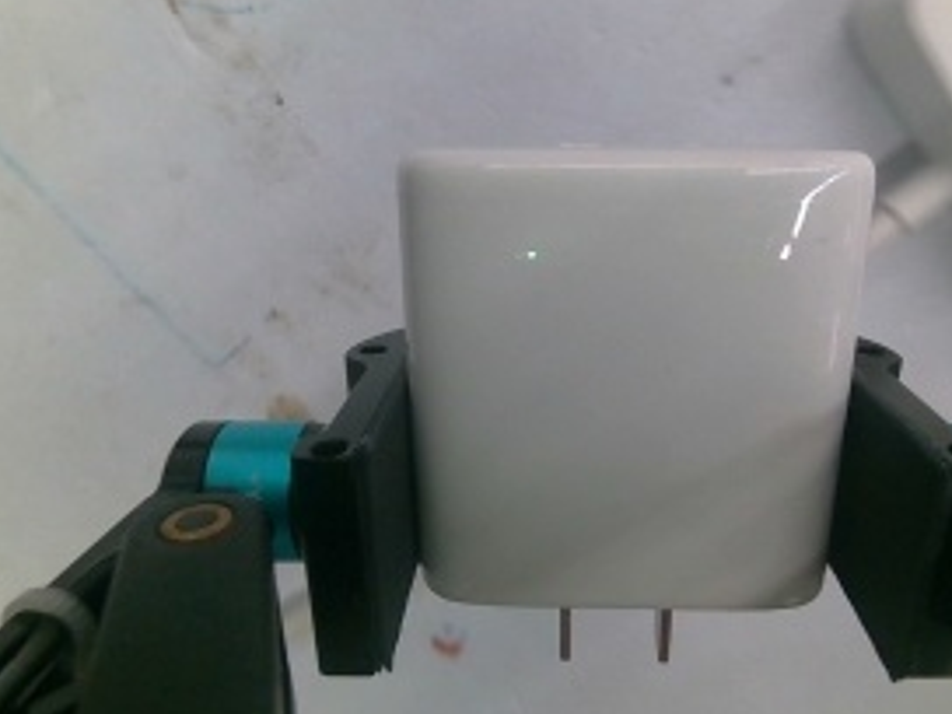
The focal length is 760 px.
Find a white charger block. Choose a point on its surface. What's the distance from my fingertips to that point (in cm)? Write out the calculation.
Where the fingertips would meet: at (611, 428), depth ~ 11.4 cm
White charger block: at (635, 281), depth ~ 8.0 cm
Ahead = object depth - fingertip depth = 8.0 - 11.4 = -3.4 cm
Right of the fingertips ~ 0.0 cm
Down from the fingertips ~ -1.8 cm
Total distance = sqrt(ahead**2 + right**2 + down**2) = sqrt((-3.4)**2 + 0.0**2 + (-1.8)**2) = 3.8 cm
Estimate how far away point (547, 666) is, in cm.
23.3
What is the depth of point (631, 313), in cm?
8.1
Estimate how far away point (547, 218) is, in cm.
7.8
